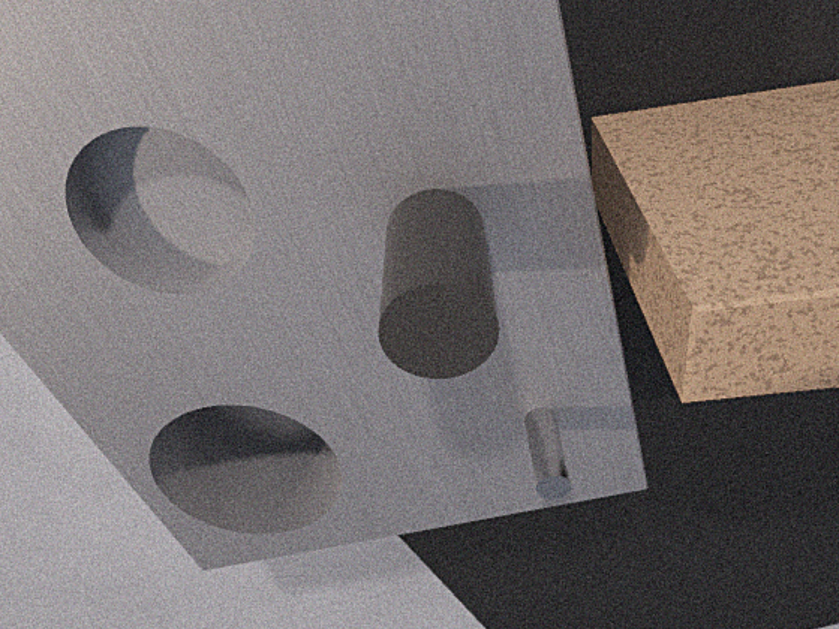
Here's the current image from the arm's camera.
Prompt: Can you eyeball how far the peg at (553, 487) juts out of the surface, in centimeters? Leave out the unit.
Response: 2.2

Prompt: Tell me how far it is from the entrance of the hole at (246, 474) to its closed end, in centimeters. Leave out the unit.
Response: 3.7

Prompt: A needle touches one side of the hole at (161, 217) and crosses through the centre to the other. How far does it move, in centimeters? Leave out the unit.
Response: 3.8

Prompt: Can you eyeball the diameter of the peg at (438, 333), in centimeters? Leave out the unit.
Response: 2.0

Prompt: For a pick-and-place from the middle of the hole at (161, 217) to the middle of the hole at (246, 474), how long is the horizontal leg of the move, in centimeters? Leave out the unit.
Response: 7.9

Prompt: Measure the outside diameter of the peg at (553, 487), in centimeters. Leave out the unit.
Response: 0.8

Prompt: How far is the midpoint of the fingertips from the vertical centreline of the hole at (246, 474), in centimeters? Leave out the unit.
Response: 5.1

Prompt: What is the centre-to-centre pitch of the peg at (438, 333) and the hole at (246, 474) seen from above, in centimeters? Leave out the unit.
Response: 9.1

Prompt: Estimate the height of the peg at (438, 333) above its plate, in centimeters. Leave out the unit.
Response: 3.4

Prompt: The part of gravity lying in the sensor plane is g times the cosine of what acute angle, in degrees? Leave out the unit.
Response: 54

